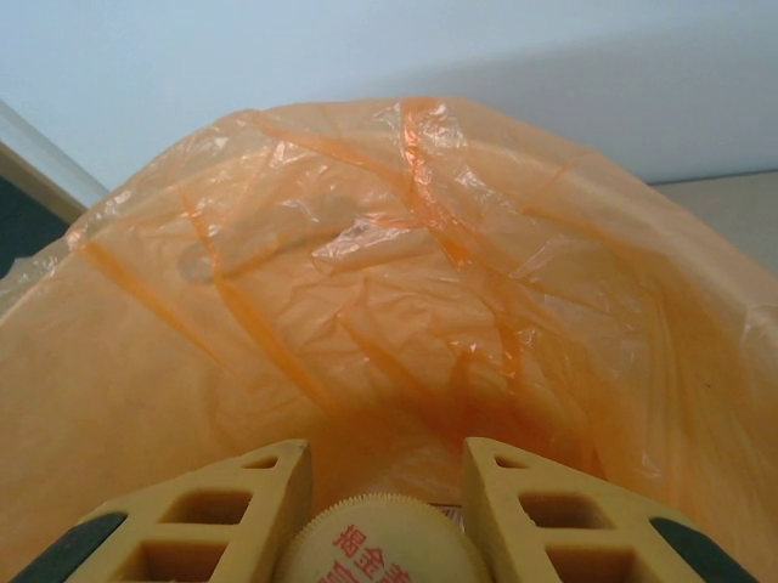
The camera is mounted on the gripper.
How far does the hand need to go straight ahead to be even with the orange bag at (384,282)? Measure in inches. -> around 5.6 inches
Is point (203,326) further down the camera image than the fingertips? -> no
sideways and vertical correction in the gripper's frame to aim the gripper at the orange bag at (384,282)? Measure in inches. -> left 0.1 inches / down 1.2 inches
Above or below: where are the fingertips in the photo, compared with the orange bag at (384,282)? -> below
